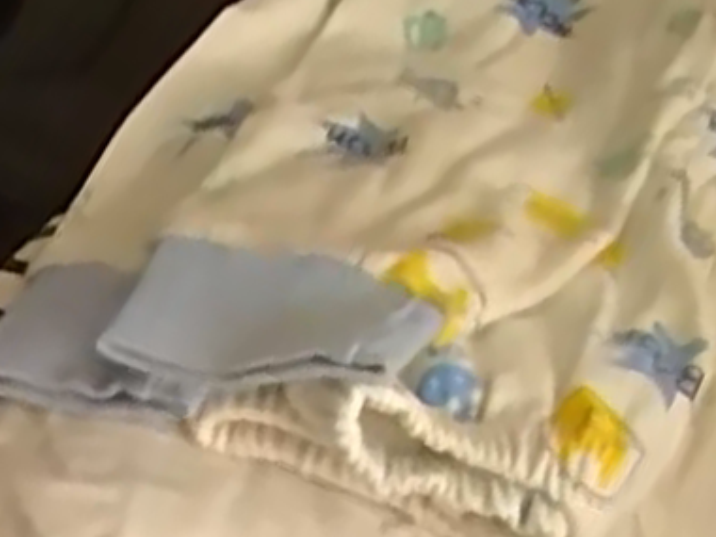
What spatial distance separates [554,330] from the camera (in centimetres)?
34.8

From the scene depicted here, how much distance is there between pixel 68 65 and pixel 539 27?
0.743 m

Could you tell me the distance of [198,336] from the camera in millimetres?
312

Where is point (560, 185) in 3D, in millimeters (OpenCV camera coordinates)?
(57, -23, 404)

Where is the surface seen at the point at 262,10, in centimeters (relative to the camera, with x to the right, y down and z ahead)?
(-2.9, -7.9, 44.3)

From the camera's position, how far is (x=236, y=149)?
38.8 centimetres

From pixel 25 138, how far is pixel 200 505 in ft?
3.119

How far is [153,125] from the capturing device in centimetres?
41.2

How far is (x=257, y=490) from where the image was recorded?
323mm

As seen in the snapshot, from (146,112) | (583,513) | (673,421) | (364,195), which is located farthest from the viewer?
(146,112)

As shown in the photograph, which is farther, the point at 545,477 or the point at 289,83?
the point at 289,83

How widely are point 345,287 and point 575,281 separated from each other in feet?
0.236

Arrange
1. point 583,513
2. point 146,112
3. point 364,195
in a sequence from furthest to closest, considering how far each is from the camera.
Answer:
point 146,112 → point 364,195 → point 583,513

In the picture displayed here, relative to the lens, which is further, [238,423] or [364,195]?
[364,195]

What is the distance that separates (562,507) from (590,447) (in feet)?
0.058

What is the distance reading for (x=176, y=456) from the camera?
32.4 centimetres

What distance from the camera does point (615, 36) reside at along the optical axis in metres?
0.454

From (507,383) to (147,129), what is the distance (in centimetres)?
14.0

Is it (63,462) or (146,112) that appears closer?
(63,462)

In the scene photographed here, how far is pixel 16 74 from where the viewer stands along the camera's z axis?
1175 millimetres

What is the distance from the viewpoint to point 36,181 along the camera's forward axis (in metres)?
1.253

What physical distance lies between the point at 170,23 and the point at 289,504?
77.9cm

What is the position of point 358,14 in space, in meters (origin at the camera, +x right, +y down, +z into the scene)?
(0.000, -0.079, 0.449)
